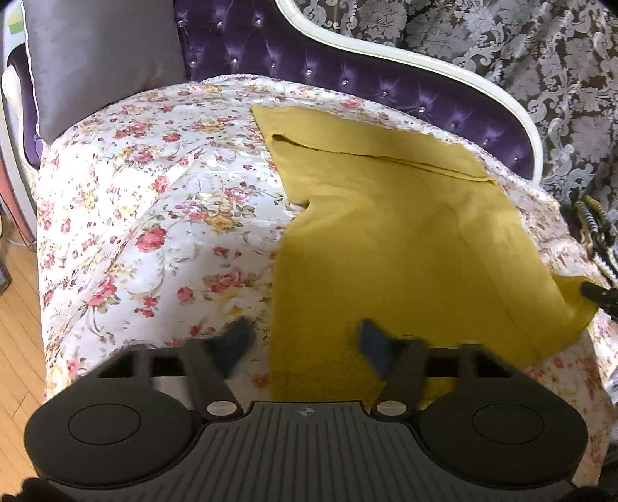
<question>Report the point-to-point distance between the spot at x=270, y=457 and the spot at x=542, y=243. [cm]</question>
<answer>~51.1 centimeters</answer>
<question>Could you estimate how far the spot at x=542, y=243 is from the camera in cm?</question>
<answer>~35.8 centimeters</answer>
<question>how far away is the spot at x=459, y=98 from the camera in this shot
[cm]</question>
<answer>~52.2 centimeters</answer>
